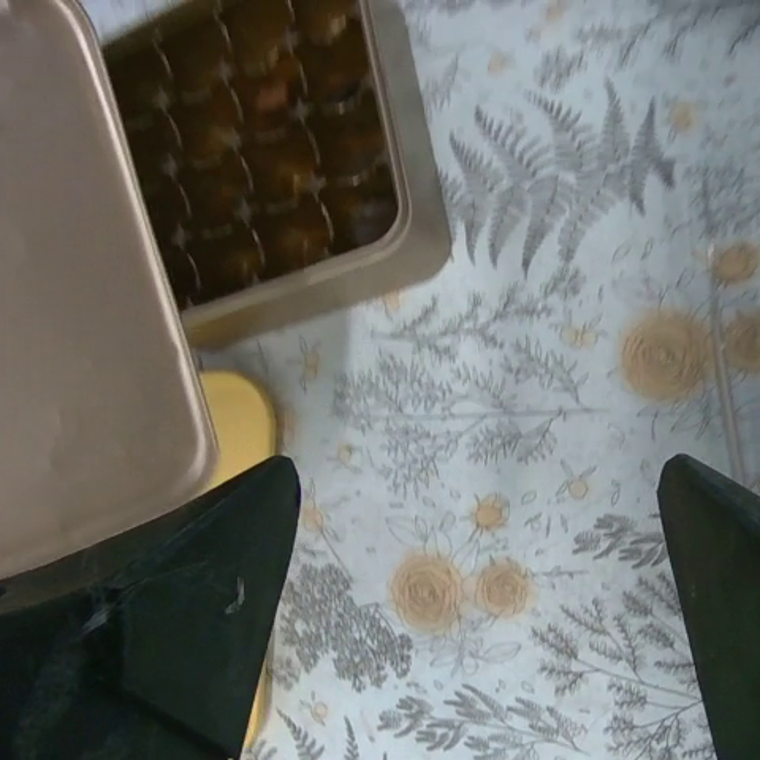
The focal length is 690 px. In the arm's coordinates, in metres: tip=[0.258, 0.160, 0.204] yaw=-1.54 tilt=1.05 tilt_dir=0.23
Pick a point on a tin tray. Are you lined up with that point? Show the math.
Tin tray: at (266, 86)
Going straight down, the gripper lands at: (614, 477)
Gap right in the picture ≈ -0.177 m
Gap up in the picture ≈ 0.215 m
Picture right, in the arm's axes = (cos(yaw), sin(yaw)) = (cos(-1.54), sin(-1.54)) = (0.031, -1.000)
Picture up, in the arm's axes = (-sin(yaw), cos(yaw)) = (1.000, 0.031)
Move = gap right × picture right + gap up × picture up = -0.177 × (0.031, -1.000) + 0.215 × (1.000, 0.031) = (0.210, 0.184) m
Target = tip + move = (0.258, 0.160) + (0.210, 0.184) = (0.468, 0.344) m
Length of the move = √(0.210² + 0.184²) = 0.279 m
Lined up (within 0.02 m)? 0.279 ≥ 0.02, so no
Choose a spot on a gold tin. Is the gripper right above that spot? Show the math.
Gold tin: at (11, 436)
Going straight down, the gripper lands at: (614, 477)
Gap right in the picture ≈ -0.169 m
Gap up in the picture ≈ 0.012 m
Picture right, in the arm's axes = (cos(yaw), sin(yaw)) = (cos(-1.54), sin(-1.54)) = (0.031, -1.000)
Picture up, in the arm's axes = (-sin(yaw), cos(yaw)) = (1.000, 0.031)
Move = gap right × picture right + gap up × picture up = -0.169 × (0.031, -1.000) + 0.012 × (1.000, 0.031) = (0.007, 0.169) m
Target = tip + move = (0.258, 0.160) + (0.007, 0.169) = (0.265, 0.329) m
Length of the move = √(0.007² + 0.169²) = 0.169 m
Lined up (within 0.02 m)? 0.169 ≥ 0.02, so no
